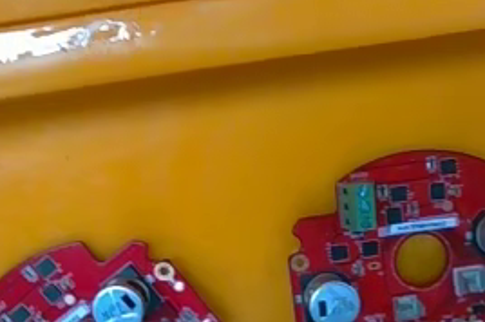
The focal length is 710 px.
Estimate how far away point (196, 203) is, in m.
0.237
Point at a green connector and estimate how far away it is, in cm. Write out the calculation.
Location: (357, 207)
Edges: (357, 183), (357, 232)
Apparent span = 232 - 183 = 49 px
Physical span ≈ 1.5 cm
Depth = focal length * physical span / apparent span = 710 * 1.5 / 49 = 21.7 cm
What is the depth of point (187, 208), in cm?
23.8
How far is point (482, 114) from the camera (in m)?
0.238
